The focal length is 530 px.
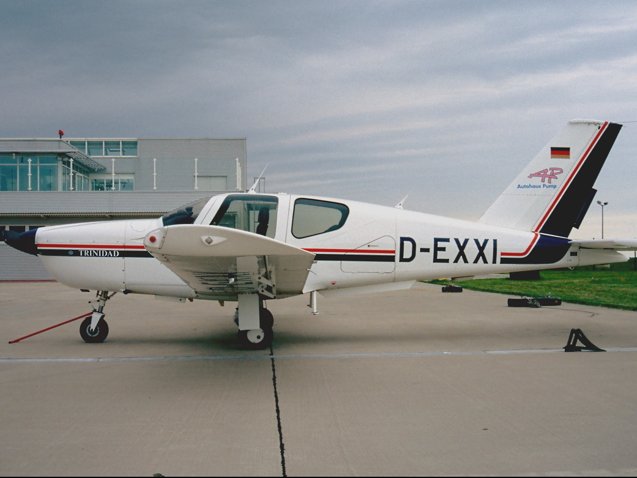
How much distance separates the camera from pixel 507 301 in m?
13.0

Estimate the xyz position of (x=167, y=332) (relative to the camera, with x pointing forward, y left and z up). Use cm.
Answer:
(875, 248, -154)

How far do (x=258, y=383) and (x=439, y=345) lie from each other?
120 inches

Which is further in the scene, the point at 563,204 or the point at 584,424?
the point at 563,204

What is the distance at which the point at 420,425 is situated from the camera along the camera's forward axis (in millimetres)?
3846

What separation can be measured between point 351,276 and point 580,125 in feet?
14.1

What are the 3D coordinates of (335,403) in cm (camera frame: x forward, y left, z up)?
(448, -14, -140)

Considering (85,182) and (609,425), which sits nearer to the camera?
(609,425)

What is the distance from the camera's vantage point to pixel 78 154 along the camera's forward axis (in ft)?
96.1

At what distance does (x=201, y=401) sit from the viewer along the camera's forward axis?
4590mm

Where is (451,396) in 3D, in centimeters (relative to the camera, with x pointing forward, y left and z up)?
(461, -118, -139)

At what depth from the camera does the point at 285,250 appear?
522 centimetres

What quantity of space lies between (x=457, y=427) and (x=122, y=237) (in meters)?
5.27

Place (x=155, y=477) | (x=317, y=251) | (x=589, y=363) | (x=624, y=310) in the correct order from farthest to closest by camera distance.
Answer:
(x=624, y=310), (x=317, y=251), (x=589, y=363), (x=155, y=477)

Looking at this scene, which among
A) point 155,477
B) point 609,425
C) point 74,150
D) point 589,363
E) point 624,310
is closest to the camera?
point 155,477

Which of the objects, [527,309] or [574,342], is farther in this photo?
[527,309]

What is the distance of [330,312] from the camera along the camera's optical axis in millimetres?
11714

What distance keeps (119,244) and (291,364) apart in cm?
300

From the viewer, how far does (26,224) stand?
27.5 meters

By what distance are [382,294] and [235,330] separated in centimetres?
852

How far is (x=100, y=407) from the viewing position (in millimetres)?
4424

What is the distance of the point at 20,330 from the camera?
906 centimetres

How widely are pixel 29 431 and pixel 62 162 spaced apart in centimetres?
2850
